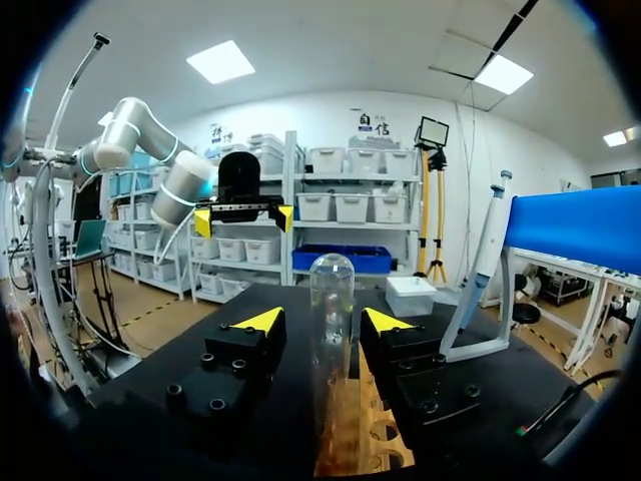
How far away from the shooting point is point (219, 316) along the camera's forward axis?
42.9 centimetres

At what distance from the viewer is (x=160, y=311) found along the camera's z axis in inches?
65.80

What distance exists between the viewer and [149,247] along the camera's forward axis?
224.6 centimetres

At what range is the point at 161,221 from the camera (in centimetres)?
36.2

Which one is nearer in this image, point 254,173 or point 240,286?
point 254,173

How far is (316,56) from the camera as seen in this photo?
158.1cm

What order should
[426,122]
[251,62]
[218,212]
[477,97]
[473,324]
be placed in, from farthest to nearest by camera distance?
[477,97]
[251,62]
[426,122]
[473,324]
[218,212]

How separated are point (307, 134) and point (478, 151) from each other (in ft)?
7.217

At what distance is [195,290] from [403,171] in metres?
2.542

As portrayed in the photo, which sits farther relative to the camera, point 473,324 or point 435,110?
point 435,110

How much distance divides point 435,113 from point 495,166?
1074 mm

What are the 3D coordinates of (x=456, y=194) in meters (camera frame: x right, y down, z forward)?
(1.555, -0.464, 2.128)

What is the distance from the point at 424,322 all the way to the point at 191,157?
632 mm

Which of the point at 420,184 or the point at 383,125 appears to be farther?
the point at 383,125

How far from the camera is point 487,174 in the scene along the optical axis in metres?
2.050

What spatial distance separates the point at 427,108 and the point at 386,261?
201.3cm

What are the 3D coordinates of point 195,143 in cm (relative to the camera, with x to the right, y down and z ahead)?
(-191.9, -134.3, 251.2)

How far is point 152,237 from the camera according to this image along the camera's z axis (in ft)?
7.539

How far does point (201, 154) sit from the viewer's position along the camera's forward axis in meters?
2.501

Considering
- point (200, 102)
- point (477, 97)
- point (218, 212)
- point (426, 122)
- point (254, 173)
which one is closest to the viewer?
point (218, 212)

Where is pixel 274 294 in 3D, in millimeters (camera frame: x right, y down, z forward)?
(-153, 184, 619)

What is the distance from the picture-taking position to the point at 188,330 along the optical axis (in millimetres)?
340

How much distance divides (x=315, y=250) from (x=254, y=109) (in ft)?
6.645
